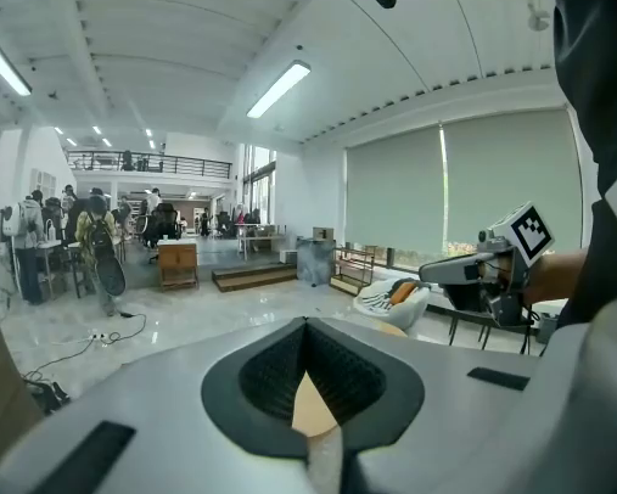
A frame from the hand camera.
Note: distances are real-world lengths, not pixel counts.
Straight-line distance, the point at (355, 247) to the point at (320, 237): 0.71 meters.
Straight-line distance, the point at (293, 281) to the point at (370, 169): 2.45 meters.
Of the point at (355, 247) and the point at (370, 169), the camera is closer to the point at (370, 169).
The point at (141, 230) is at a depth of 3.33 meters.
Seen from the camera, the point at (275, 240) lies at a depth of 4.83 meters.
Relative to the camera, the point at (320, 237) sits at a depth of 3.62 meters.
